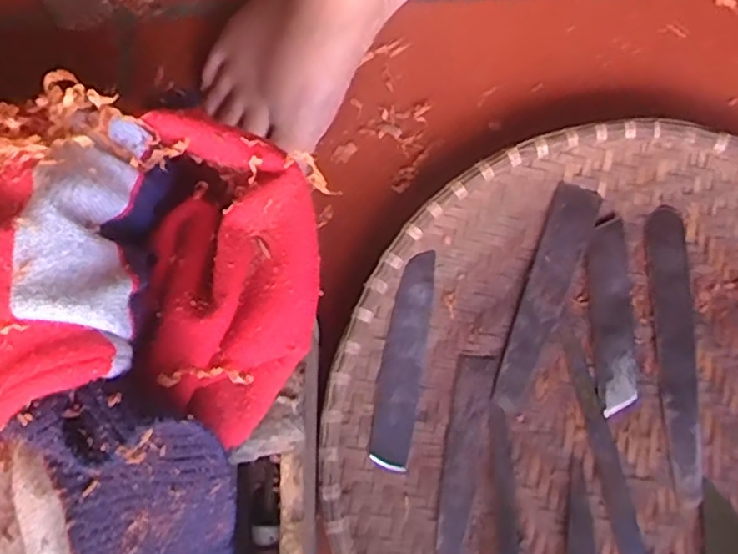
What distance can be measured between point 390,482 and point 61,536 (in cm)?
18.6

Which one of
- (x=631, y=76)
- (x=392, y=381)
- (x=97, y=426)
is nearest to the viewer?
(x=97, y=426)

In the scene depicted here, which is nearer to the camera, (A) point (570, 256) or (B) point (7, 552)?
(B) point (7, 552)

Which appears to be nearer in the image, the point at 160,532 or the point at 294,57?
the point at 160,532

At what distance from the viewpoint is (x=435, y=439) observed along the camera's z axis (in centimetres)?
33.3

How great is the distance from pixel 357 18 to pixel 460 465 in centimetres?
23.9

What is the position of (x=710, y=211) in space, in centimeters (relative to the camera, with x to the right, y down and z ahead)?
(19.4, -3.7, 36.1)

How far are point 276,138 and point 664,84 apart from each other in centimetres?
23.5

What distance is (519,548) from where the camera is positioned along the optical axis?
320 millimetres

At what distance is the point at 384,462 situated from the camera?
0.33 metres

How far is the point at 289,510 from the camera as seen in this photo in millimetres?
217

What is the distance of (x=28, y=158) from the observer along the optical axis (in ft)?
0.61

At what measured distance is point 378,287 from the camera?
12.77 inches

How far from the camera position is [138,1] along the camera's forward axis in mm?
387

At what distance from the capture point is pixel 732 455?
333mm

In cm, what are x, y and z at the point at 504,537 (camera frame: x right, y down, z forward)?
(6.9, 13.1, 32.1)

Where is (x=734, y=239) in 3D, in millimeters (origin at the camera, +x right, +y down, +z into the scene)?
(205, -21, 358)

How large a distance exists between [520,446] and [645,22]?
0.877ft

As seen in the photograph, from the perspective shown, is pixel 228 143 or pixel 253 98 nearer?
pixel 228 143

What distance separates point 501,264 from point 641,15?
7.20 inches

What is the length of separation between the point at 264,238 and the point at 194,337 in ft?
0.13

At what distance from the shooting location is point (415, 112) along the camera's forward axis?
375mm

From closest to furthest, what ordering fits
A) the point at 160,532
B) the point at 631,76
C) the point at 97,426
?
the point at 97,426 < the point at 160,532 < the point at 631,76
